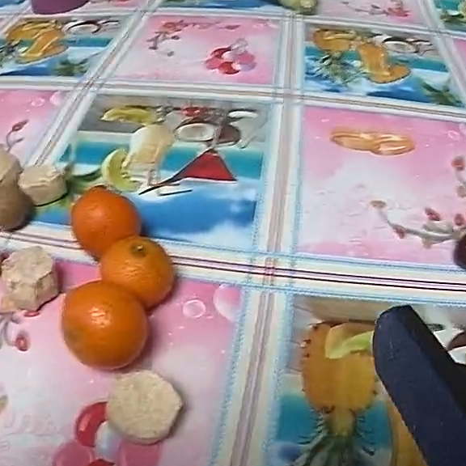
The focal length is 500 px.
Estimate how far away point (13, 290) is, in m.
0.21
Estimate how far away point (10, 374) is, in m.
0.19
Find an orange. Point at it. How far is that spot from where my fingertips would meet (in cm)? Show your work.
Where the fingertips would meet: at (165, 308), depth ≈ 12.9 cm
Orange: at (102, 321), depth ≈ 18.0 cm
Forward = object depth − fingertip depth = 18.0 − 12.9 = 5.1 cm
Right of the fingertips ≈ -2.3 cm
Down from the fingertips ≈ 2.0 cm
Distance = √(forward² + right² + down²) = √(5.1² + (-2.3)² + 2.0²) = 5.9 cm
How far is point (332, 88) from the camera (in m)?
0.34
